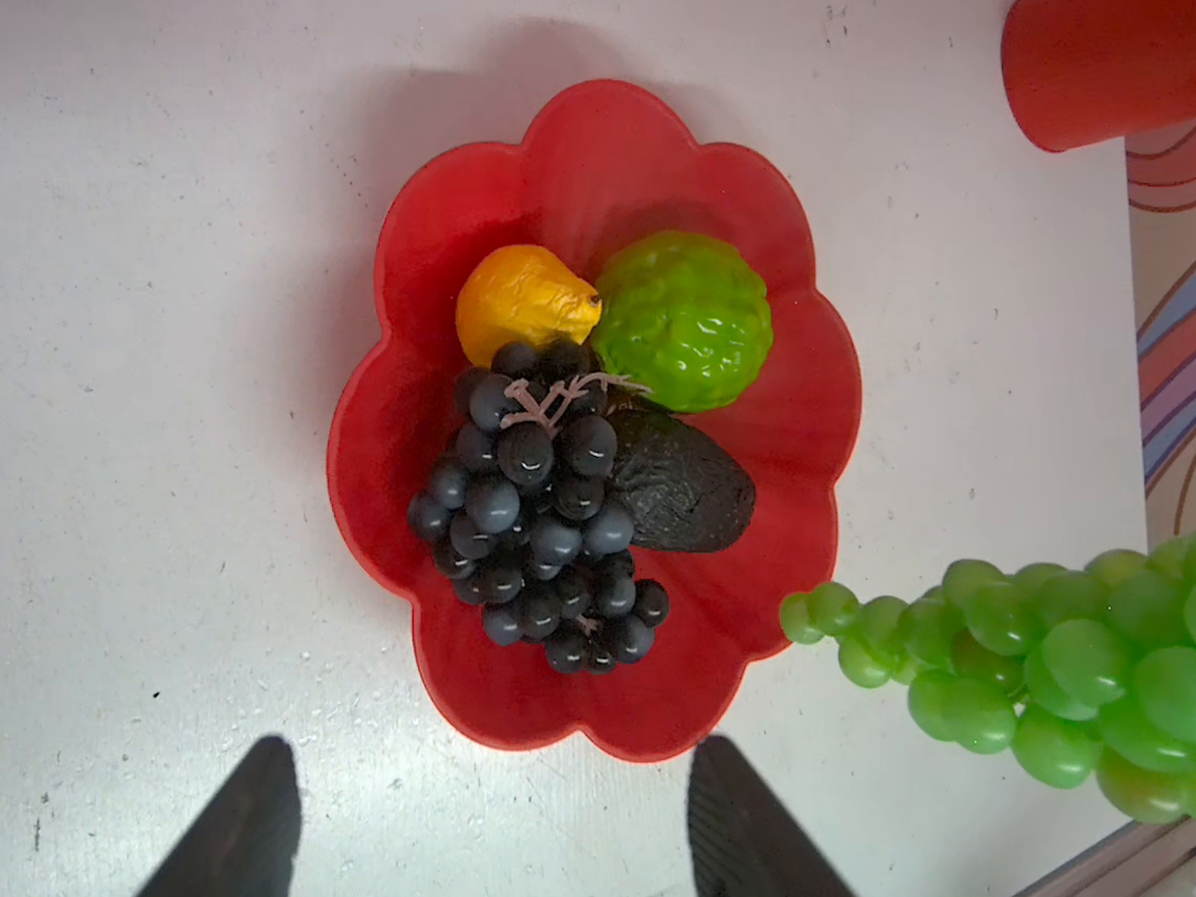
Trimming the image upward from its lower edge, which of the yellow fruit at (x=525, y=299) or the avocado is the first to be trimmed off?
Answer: the avocado
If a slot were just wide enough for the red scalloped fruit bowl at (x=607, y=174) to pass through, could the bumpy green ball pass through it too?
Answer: yes
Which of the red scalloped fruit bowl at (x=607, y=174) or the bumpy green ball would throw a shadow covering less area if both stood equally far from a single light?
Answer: the bumpy green ball
